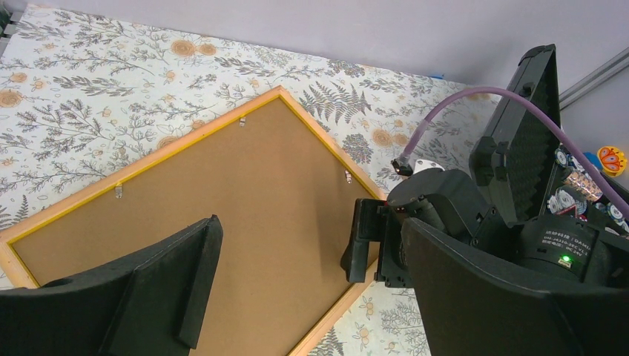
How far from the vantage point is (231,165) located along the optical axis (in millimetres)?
475

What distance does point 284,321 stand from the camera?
403 mm

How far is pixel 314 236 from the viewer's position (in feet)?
1.521

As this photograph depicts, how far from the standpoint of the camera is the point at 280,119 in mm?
537

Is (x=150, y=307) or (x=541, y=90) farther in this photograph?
(x=541, y=90)

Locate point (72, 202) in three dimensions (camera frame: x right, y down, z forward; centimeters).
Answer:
(-30.3, 2.6, 39.2)

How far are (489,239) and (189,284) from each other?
0.784ft

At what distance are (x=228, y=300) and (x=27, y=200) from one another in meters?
0.275

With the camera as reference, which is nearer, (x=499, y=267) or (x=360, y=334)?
(x=499, y=267)

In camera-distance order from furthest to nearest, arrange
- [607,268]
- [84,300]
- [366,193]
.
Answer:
[366,193]
[607,268]
[84,300]

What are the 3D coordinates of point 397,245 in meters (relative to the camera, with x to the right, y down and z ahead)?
(0.092, 0.072, 0.358)

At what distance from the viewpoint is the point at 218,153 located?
0.478m

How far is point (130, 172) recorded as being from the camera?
0.426m

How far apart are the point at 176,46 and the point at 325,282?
46.7 centimetres

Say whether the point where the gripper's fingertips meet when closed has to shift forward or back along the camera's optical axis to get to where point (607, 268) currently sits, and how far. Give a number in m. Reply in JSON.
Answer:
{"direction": "forward", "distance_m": 0.062}

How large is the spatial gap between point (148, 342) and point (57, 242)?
386 mm

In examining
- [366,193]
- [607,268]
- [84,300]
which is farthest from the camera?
[366,193]

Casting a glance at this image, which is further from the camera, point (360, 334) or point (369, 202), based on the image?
point (360, 334)

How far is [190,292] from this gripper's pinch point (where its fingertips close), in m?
0.060

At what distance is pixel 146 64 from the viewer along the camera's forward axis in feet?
1.700

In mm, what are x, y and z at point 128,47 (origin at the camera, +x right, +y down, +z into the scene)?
(-311, -223, 524)

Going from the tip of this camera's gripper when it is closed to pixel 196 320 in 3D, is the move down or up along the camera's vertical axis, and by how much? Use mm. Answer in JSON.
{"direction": "down", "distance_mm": 34}

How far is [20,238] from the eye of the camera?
0.363 metres

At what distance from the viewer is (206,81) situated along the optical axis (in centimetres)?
53.6

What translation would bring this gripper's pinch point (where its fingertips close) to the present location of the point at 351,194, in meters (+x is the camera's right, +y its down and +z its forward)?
(0.059, 0.002, 0.361)

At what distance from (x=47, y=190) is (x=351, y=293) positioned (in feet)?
1.369

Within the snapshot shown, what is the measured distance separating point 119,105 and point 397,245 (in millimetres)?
445
